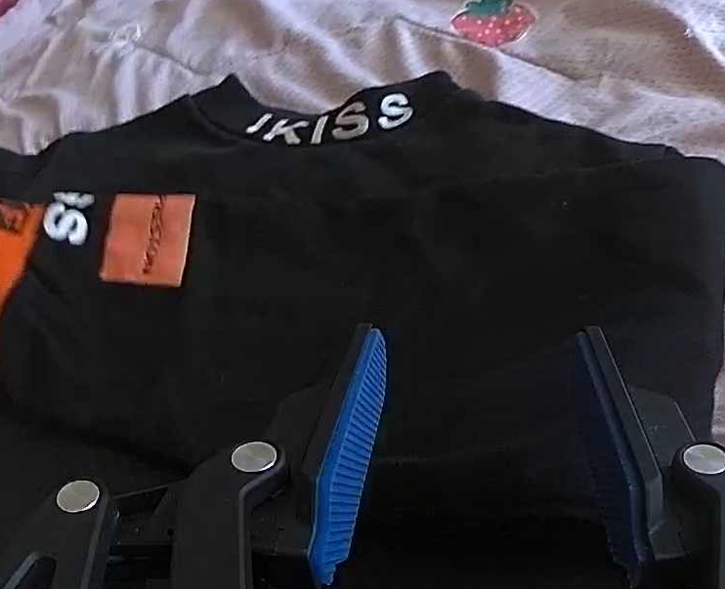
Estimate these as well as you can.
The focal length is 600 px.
Of the spot at pixel (x=519, y=548) and the spot at pixel (x=363, y=298), the one in front from the camera's view is the spot at pixel (x=519, y=548).
Comparing the spot at pixel (x=22, y=394) and the spot at pixel (x=242, y=119), the smaller distance from the camera belongs to the spot at pixel (x=22, y=394).
In this image, the depth of the spot at pixel (x=429, y=464) is roughly seven inches.
From where the picture was taken, the spot at pixel (x=57, y=285) is about ten inches away.
The camera sees the spot at pixel (x=211, y=500) at a depth of three inches.
The spot at pixel (x=363, y=298) and the spot at pixel (x=57, y=285) sit about six inches from each other.
A string stretched from the spot at pixel (x=22, y=394) to the spot at pixel (x=429, y=464) would measure seven inches.
Going straight from the spot at pixel (x=242, y=119) to the spot at pixel (x=211, y=500) covers eleven inches.
